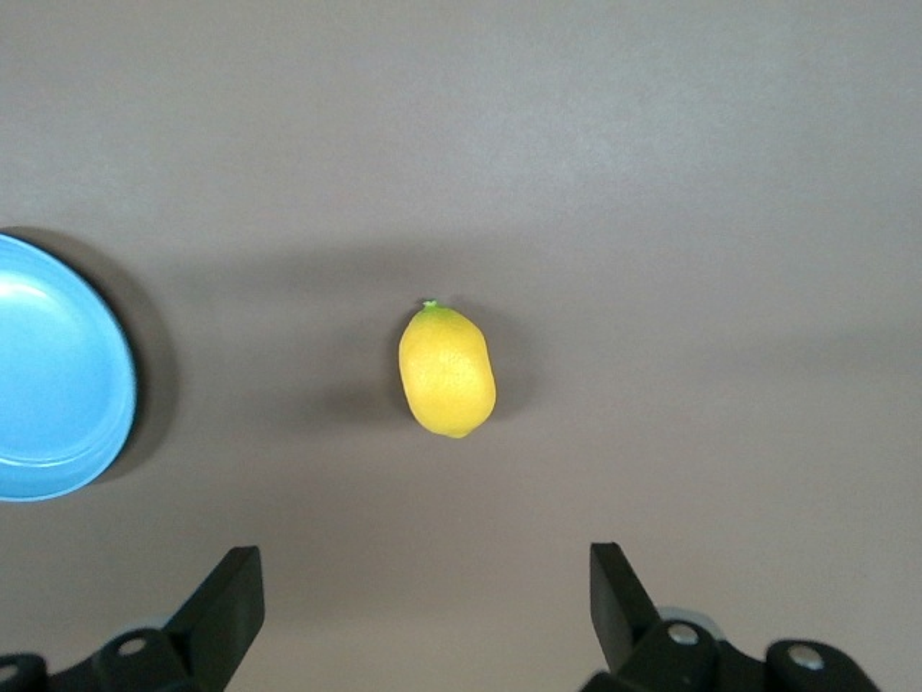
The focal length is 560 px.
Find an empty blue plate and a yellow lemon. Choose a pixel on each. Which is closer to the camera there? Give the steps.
Empty blue plate: pixel (59, 375), depth: about 39.8 cm
Yellow lemon: pixel (448, 371), depth: about 34.1 cm
Compare the depths: 34.1 < 39.8
Closer to the camera: yellow lemon
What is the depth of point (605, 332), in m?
0.39
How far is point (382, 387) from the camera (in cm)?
40.6
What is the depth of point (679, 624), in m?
0.11
